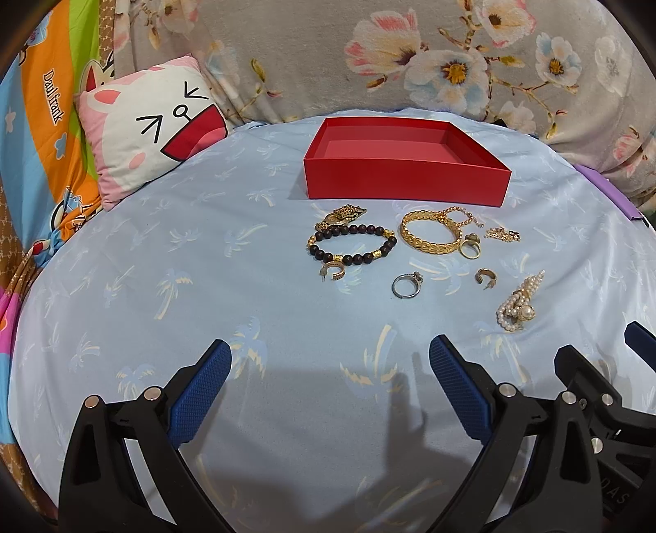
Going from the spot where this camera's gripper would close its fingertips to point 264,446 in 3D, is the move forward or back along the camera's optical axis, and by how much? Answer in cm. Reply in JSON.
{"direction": "back", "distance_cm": 2.6}

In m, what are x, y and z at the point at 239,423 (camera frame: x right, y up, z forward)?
(-0.049, -0.087, 0.114)

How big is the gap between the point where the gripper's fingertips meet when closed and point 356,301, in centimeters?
4.6

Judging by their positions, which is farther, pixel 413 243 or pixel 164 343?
pixel 413 243

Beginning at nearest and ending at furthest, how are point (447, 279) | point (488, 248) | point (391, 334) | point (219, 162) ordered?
1. point (391, 334)
2. point (447, 279)
3. point (488, 248)
4. point (219, 162)

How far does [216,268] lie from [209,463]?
0.156 metres

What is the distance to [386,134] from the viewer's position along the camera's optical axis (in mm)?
421

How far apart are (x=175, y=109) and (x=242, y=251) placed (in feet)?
1.486

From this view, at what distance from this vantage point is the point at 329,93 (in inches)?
20.44

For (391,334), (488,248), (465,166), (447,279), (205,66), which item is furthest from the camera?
(205,66)

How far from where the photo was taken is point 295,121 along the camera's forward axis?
22.43 inches

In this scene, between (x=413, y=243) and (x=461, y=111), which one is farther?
(x=461, y=111)

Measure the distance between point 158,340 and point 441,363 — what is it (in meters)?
0.187

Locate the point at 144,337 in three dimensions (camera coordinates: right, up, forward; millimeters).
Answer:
(-144, -56, 154)

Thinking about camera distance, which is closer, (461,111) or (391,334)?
(391,334)

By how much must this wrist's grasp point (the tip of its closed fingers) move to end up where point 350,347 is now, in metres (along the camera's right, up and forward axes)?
(0.014, -0.014, 0.016)

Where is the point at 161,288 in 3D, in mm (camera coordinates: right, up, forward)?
(-150, -20, 192)

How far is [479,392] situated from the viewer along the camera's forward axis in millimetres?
66

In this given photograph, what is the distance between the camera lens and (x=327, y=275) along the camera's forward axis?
191mm

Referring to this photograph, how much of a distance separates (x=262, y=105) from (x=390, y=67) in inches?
13.42

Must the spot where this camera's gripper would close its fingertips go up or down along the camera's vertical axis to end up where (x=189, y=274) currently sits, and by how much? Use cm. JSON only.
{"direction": "up", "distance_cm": 2.8}

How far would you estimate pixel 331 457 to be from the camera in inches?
3.92

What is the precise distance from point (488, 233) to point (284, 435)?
0.810 feet

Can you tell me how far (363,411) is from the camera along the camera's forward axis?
0.117m

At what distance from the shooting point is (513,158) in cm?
35.6

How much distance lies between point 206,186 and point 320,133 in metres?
0.193

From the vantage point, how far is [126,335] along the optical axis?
15.5 cm
